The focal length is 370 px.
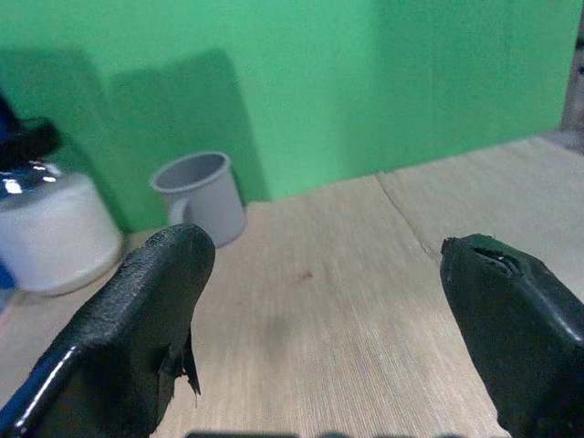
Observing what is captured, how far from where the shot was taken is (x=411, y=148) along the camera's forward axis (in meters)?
0.477

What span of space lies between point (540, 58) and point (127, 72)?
1.534 ft

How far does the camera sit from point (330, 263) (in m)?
0.363

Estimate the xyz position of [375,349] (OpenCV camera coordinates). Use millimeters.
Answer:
(59, 96, 272)

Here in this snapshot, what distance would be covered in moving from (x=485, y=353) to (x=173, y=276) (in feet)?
0.229

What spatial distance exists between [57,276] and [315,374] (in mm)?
300

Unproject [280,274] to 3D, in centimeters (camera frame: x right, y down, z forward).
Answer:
(-1.4, 5.4, 36.3)

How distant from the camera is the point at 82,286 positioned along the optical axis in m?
0.407

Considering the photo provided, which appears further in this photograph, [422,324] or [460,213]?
[460,213]

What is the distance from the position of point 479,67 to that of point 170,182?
381mm

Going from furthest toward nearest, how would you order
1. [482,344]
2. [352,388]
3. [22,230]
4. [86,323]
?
[22,230]
[352,388]
[482,344]
[86,323]

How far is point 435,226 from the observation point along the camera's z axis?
379mm

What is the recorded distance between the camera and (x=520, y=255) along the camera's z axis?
77mm

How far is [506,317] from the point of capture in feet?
0.242

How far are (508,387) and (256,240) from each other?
13.99 inches

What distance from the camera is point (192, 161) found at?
43.7 centimetres

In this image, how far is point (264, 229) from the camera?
433 millimetres

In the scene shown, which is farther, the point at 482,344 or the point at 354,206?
the point at 354,206

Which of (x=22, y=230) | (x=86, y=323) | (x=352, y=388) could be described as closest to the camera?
(x=86, y=323)

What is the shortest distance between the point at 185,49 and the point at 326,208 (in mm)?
230

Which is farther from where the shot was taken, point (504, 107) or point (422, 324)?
point (504, 107)

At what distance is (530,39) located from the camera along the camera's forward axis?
41.9 cm

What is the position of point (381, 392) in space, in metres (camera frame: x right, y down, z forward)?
(0.058, 0.115, 0.245)
